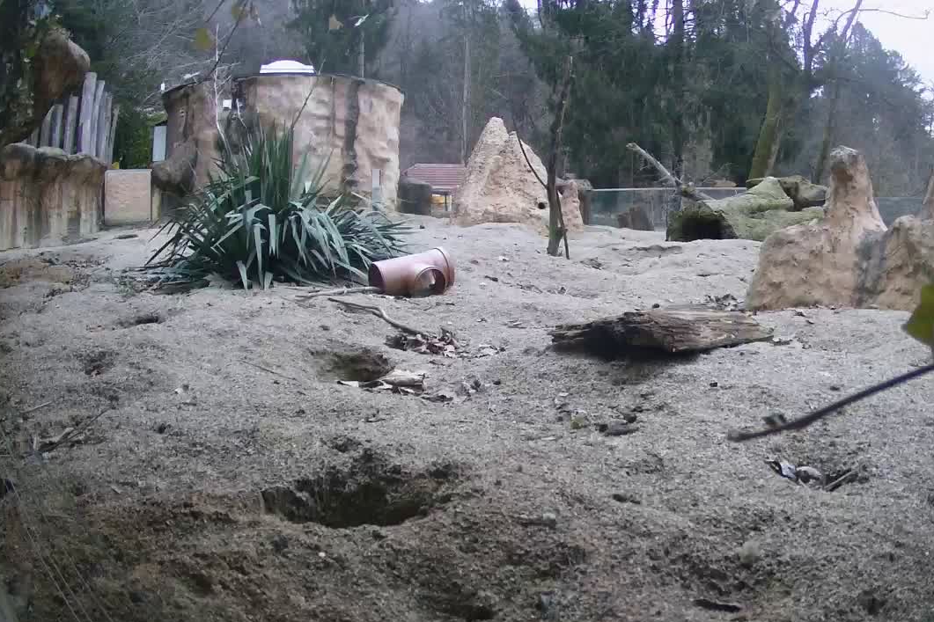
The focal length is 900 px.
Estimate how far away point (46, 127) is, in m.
8.008
